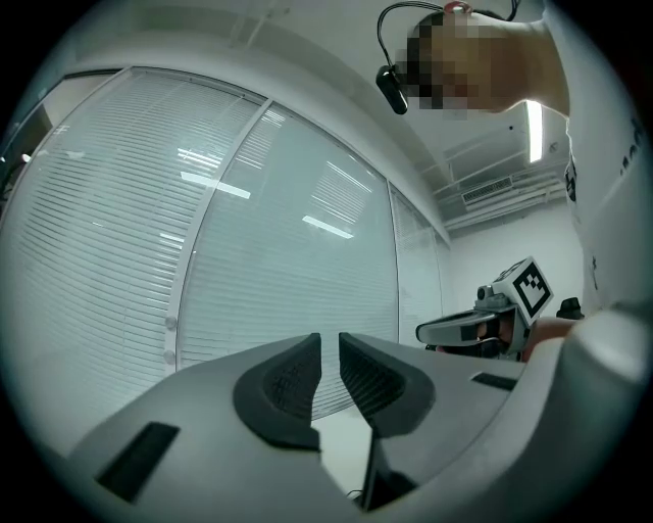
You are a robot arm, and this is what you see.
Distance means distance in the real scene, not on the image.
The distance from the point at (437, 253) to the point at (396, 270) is 120 cm.
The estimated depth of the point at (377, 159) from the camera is 119 cm.
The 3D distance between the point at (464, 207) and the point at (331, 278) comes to 292 cm.
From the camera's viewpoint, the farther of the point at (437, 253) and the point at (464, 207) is the point at (464, 207).
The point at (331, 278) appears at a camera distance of 66 cm.
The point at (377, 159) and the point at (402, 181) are 44 cm apart.
